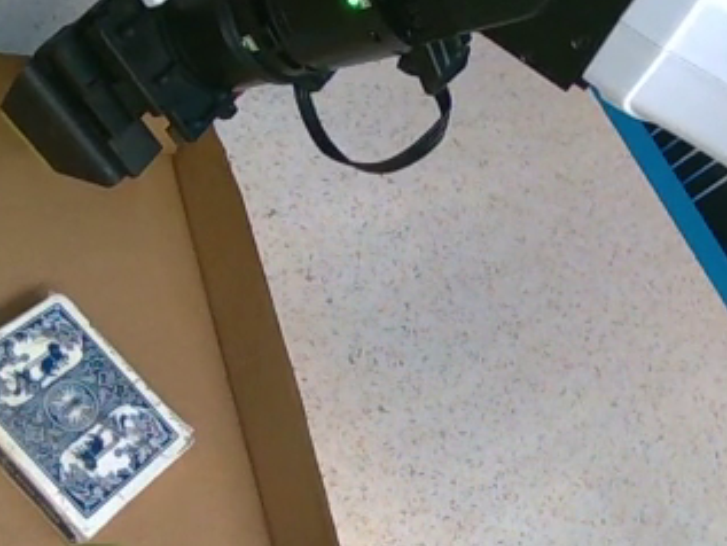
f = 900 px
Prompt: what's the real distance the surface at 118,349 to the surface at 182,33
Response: 15.6 cm

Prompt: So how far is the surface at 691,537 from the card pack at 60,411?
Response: 41.6 cm

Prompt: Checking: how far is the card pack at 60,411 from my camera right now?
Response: 37.8 cm

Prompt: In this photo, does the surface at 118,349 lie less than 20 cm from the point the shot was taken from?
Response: No

